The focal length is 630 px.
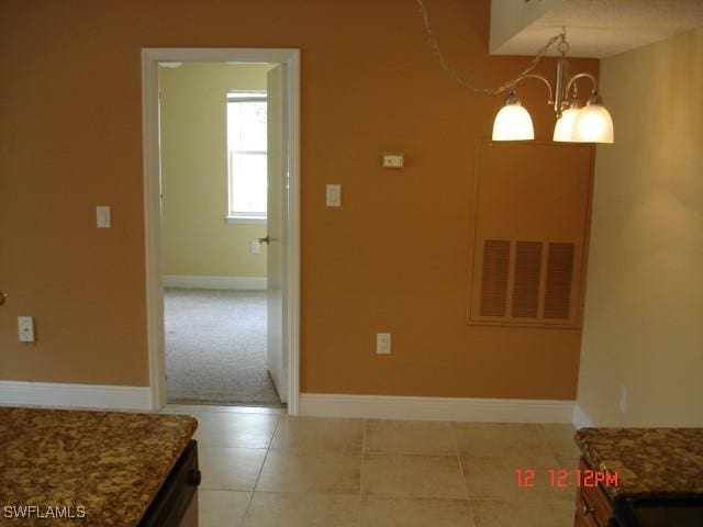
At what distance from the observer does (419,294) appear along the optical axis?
347 centimetres

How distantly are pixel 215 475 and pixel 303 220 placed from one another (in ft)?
4.51

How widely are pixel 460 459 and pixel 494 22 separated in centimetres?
218

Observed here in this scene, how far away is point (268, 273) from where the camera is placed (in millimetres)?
4152

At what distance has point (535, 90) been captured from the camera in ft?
10.8

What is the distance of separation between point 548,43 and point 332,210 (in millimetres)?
1349

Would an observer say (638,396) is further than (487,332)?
No

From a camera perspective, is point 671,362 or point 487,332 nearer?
point 671,362

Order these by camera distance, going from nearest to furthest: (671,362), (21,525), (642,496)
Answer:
1. (21,525)
2. (642,496)
3. (671,362)

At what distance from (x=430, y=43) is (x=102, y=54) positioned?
5.70 feet

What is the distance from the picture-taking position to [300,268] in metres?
3.47

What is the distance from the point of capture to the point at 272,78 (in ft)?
12.3

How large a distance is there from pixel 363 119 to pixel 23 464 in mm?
2478

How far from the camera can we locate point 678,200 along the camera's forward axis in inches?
97.1

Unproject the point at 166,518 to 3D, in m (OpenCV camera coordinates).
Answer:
(-0.39, 0.53, 1.32)

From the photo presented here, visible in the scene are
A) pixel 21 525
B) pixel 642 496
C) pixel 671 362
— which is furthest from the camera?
pixel 671 362

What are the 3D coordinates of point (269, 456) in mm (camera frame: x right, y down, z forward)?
(-408, 962, 3137)

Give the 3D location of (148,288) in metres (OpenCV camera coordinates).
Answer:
(-1.13, 0.14, 3.52)

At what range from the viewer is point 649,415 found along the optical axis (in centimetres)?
270

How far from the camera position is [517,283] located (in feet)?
11.3

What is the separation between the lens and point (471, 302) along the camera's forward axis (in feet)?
11.3

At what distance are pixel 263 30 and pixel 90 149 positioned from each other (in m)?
1.15

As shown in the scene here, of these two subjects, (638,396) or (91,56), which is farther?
(91,56)
